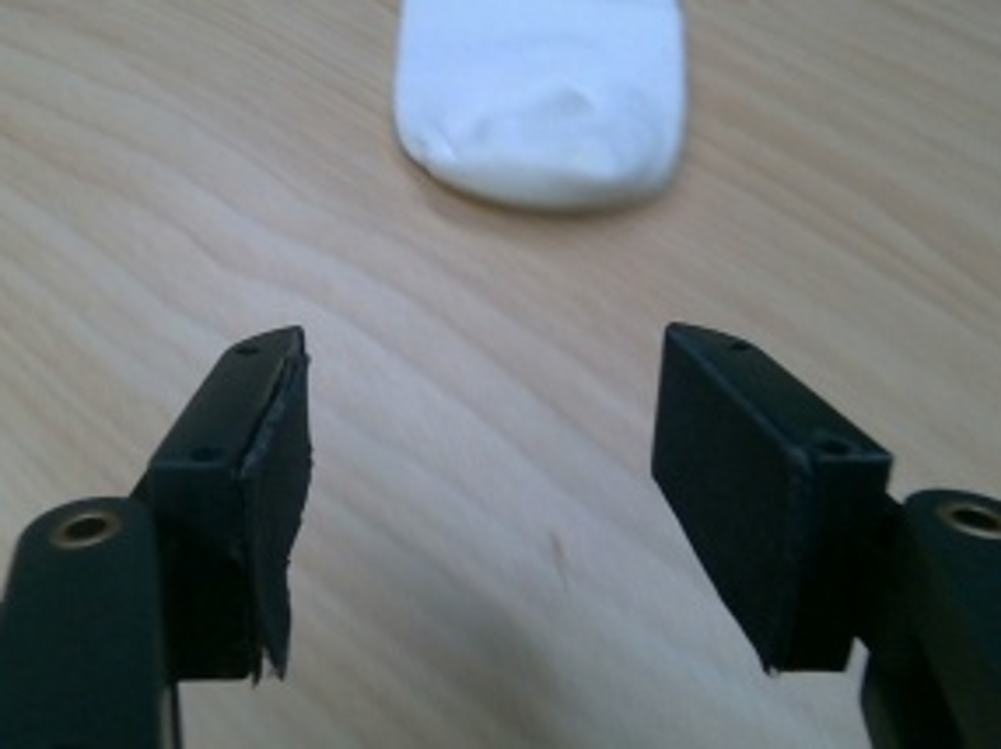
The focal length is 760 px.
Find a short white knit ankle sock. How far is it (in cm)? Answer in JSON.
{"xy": [540, 96], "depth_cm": 20.0}
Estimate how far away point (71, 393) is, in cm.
15.4
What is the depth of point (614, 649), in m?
0.135
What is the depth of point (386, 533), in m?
0.143
